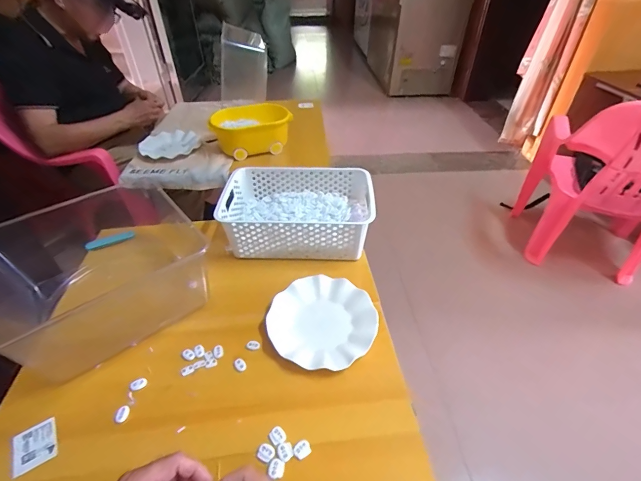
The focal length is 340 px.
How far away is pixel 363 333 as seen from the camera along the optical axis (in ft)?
1.883

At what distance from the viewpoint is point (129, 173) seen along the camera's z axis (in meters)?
0.995

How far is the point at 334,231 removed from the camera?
0.660m

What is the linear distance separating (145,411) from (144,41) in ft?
8.316

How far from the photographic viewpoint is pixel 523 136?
2012 millimetres

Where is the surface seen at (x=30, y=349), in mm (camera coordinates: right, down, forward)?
(-432, 163, 514)

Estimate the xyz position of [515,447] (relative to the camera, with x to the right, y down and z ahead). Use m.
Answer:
(0.675, 0.718, 1.195)

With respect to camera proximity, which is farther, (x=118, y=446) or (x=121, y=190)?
(x=121, y=190)

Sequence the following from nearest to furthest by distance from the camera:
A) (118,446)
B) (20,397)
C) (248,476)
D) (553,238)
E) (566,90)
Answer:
1. (248,476)
2. (118,446)
3. (20,397)
4. (553,238)
5. (566,90)

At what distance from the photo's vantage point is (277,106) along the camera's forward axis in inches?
42.73

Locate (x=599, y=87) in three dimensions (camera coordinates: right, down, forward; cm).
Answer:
(134.7, -73.7, 166.3)

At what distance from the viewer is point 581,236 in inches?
58.96

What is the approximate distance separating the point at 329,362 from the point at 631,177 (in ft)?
3.832

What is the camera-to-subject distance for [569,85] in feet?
5.841

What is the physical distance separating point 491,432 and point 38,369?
1.337 meters

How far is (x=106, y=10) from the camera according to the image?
1.185 m

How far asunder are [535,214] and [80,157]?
6.040 ft

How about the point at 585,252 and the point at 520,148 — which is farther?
the point at 520,148

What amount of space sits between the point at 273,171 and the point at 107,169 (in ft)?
2.260

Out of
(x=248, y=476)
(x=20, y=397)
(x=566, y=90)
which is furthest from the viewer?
(x=566, y=90)

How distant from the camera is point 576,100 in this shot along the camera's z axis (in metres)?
1.743

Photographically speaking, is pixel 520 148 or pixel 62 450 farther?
pixel 520 148

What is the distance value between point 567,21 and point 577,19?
4.0cm
